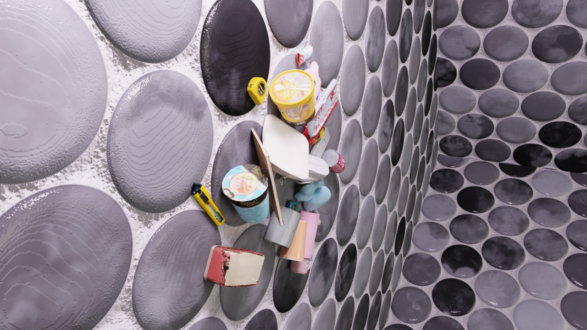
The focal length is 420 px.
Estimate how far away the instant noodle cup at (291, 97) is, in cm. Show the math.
Opposite edges: (293, 69), (293, 125)
True size ≈ 15.0 cm
Size in pixels = 125 − 69 = 56 px
Distance = focal length × true size ÷ size in pixels = 420 × 15.0 ÷ 56 = 112.5 cm
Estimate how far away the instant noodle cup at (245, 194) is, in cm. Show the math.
Opposite edges: (246, 164), (246, 222)
True size ≈ 14.1 cm
Size in pixels = 222 − 164 = 58 px
Distance = focal length × true size ÷ size in pixels = 420 × 14.1 ÷ 58 = 102.1 cm
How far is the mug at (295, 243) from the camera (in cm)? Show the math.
Opposite edges: (299, 220), (296, 261)
True size ≈ 12.6 cm
Size in pixels = √((299 − 296)² + (261 − 220)²) = 41 px
Distance = focal length × true size ÷ size in pixels = 420 × 12.6 ÷ 41 = 129.1 cm
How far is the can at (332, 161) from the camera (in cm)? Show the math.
Opposite edges: (327, 150), (341, 172)
True size ≈ 9.4 cm
Size in pixels = √((341 − 327)² + (172 − 150)²) = 26 px
Distance = focal length × true size ÷ size in pixels = 420 × 9.4 ÷ 26 = 151.8 cm
